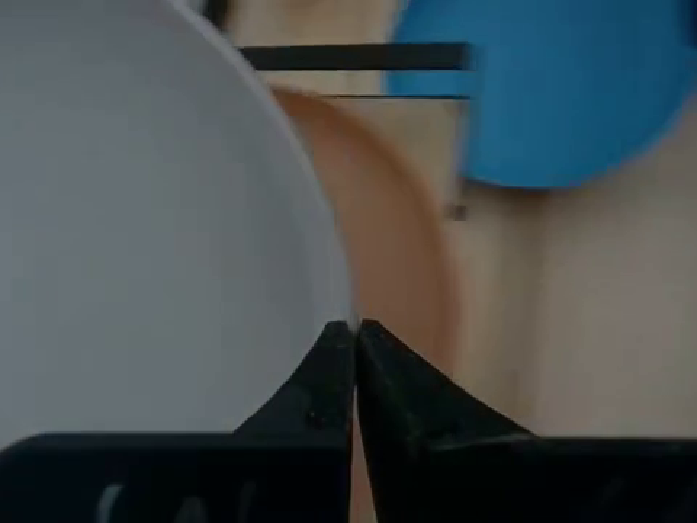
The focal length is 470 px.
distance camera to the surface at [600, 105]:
12.6 in
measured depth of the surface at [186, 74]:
4.9 in
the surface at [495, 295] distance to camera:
12.5 in
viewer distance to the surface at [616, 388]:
11.4 in
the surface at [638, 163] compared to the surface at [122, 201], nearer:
the surface at [122, 201]
